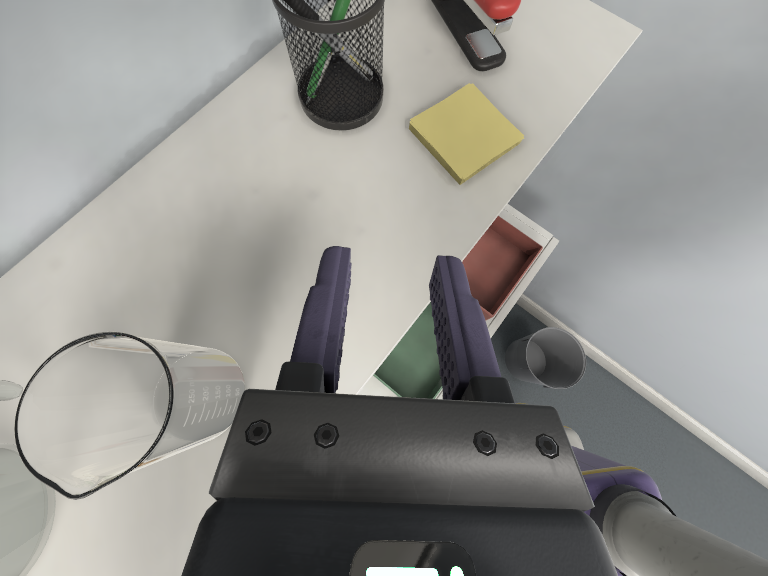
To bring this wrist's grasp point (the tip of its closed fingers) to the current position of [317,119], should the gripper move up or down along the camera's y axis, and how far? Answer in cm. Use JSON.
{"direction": "up", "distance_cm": 14.8}

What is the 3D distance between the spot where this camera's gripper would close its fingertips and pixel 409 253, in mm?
150

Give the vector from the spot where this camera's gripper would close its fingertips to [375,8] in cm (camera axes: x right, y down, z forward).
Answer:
(-0.9, -18.2, 8.9)

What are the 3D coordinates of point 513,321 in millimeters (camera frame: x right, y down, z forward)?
(635, 164, 1577)

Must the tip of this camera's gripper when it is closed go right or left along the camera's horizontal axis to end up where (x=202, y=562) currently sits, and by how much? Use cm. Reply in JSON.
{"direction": "left", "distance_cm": 3.0}

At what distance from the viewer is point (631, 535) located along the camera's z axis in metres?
0.43

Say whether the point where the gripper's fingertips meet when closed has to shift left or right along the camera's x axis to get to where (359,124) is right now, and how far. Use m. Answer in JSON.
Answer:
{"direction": "left", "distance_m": 0.026}

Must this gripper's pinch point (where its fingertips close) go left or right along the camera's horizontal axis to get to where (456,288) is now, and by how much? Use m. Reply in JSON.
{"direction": "right", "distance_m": 0.022}

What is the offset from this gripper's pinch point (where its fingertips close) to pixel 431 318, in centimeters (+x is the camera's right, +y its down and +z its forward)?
(10.1, 7.5, 57.6)

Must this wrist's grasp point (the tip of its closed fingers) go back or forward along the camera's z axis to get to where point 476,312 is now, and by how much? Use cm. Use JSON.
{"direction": "back", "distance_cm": 2.6}

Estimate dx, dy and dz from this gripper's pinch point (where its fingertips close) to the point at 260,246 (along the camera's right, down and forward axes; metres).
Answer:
(-0.109, -0.027, 0.145)

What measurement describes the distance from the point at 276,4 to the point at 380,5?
0.231 feet

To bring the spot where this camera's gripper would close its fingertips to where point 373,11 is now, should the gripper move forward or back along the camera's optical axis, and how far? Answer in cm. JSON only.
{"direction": "forward", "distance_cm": 8.9}

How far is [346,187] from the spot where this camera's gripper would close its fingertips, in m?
0.18

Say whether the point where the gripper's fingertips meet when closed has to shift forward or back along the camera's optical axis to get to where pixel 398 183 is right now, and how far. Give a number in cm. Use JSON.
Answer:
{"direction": "forward", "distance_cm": 16.4}

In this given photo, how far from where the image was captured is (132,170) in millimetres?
290

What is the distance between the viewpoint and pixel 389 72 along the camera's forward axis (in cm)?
32.7

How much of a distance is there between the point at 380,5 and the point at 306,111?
11.0cm

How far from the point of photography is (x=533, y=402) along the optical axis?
4.865 ft

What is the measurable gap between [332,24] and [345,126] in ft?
0.30
